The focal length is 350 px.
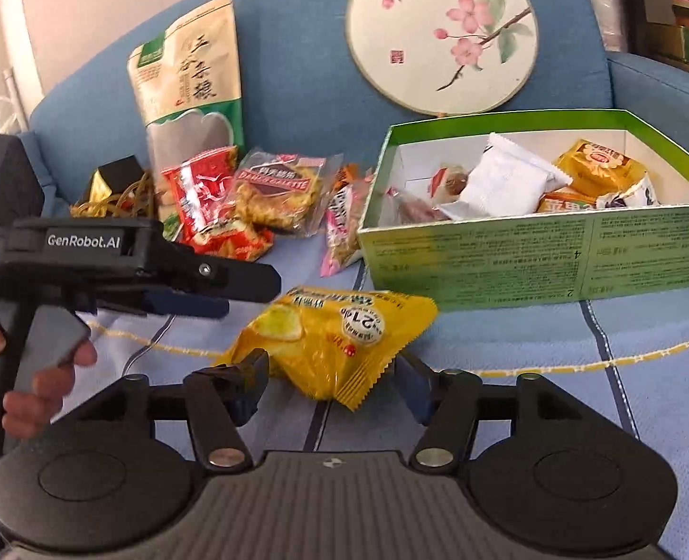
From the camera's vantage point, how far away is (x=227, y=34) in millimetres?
323

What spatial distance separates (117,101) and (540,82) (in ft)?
1.94

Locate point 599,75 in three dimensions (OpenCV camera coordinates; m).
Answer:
(0.285, -0.224, 0.266)

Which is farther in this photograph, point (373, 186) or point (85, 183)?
point (85, 183)

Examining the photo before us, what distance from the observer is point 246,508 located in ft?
0.14

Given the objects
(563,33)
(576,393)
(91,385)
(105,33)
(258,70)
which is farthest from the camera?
(105,33)

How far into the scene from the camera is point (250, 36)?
1.154ft

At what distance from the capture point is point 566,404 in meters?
0.07

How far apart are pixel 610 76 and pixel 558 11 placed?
3.68 inches

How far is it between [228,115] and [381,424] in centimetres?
36.2

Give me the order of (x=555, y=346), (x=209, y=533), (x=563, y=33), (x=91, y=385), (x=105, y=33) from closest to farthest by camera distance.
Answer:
1. (x=209, y=533)
2. (x=555, y=346)
3. (x=91, y=385)
4. (x=563, y=33)
5. (x=105, y=33)

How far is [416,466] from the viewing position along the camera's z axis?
0.186ft

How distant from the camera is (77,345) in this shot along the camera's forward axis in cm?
12.9

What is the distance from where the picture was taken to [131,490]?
0.04 metres

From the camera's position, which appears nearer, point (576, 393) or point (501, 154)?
point (576, 393)

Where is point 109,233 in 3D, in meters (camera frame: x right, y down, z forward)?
(-0.077, -0.015, 0.097)

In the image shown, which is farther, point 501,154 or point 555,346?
point 501,154

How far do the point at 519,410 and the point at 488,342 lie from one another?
0.12 m

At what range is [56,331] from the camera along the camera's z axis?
12.4 centimetres

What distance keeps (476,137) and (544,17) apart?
0.572ft

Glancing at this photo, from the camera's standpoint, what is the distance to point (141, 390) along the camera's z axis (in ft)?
0.25

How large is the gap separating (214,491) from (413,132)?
14.12 inches

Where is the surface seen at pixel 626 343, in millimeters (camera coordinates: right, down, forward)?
(162, 37, 153)
